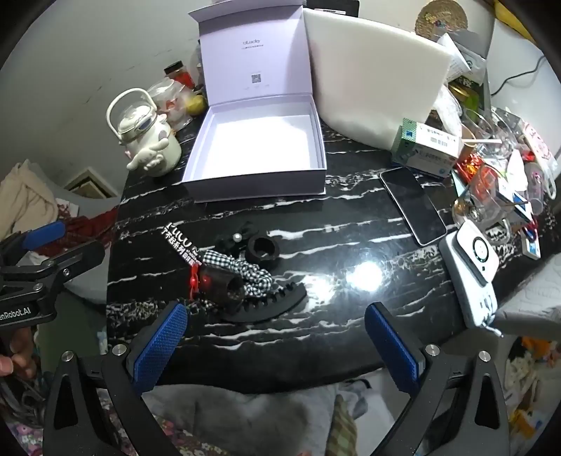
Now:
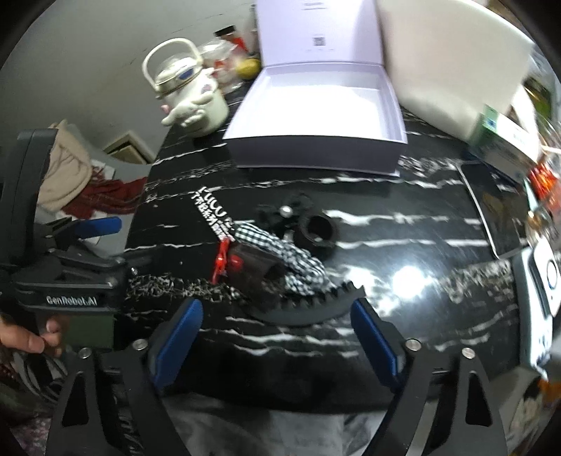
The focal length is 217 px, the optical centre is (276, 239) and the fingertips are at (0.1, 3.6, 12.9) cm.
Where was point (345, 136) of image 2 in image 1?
[279, 171]
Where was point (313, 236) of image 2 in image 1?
[261, 253]
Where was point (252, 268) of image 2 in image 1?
[218, 283]
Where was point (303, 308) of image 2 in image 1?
[261, 308]
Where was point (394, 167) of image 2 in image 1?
[322, 187]
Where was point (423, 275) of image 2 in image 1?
[352, 269]
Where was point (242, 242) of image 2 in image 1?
[208, 265]
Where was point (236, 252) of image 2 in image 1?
[204, 273]
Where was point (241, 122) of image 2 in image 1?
[194, 164]
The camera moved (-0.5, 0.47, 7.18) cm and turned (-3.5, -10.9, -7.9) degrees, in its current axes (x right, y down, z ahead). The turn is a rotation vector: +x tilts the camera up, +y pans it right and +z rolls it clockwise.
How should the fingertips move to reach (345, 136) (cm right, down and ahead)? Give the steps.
Same point in image 1: (279, 171)
Lens distortion: too large to triangulate
Depth ≈ 20.7 cm
Right of the camera ≈ 7.5 cm
Down from the camera ≈ -11.2 cm
Offset = (right, down, depth) − fingertips = (7.5, -11.2, 20.7) − (0.1, 3.6, 12.9) = (7.4, -14.8, 7.8) cm
Between the fingers? no
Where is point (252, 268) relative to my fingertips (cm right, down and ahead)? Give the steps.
Same point in image 1: (218, 283)
Lens distortion: small
Without the rotation = (218, 283) rotated by (3.5, 10.9, 7.9) degrees = (256, 263)
Parallax in y = 263 − 268 = -5 px, too small to triangulate
Depth ≈ 17.6 cm
Right of the camera = (x − centre x) × depth ÷ focal length = (252 − 276) × 17.6 ÷ 217 = -1.9 cm
Down from the camera = (y − centre y) × depth ÷ focal length = (268 − 239) × 17.6 ÷ 217 = 2.4 cm
Offset = (right, down, depth) − fingertips = (-1.9, 2.4, 17.6) − (0.1, 3.6, 12.9) = (-2.0, -1.2, 4.7) cm
Between the fingers? no
